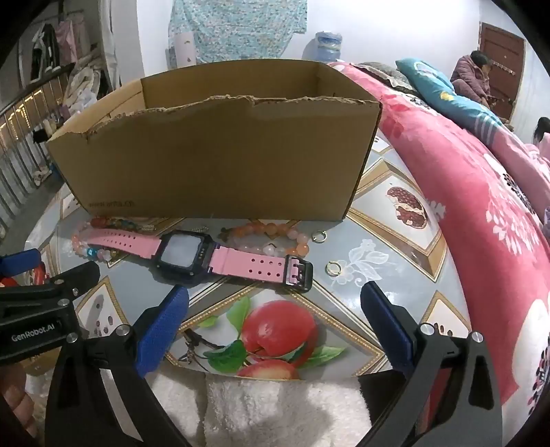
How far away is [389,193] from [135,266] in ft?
0.895

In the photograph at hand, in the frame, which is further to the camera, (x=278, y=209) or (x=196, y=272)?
(x=278, y=209)

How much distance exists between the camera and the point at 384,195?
0.701ft

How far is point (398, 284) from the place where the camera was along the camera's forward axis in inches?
5.86

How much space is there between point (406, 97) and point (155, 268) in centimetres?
73.0

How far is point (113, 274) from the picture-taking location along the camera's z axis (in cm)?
14.9

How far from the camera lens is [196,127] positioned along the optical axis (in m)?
0.117

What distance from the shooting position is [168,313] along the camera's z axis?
0.263ft

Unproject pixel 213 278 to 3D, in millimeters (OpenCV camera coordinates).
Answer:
(-45, 39, 154)

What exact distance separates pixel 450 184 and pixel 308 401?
323mm

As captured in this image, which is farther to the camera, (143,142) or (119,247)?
(119,247)

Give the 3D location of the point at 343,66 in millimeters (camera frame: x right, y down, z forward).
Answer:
(294, -669, 653)

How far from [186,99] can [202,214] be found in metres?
0.238

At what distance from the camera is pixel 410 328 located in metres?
0.063

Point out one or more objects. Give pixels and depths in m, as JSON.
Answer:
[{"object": "glossy table", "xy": [395, 247], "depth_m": 0.171}]

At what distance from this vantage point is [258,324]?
0.439 feet

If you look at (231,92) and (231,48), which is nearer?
(231,92)

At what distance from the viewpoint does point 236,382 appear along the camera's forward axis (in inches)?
4.45
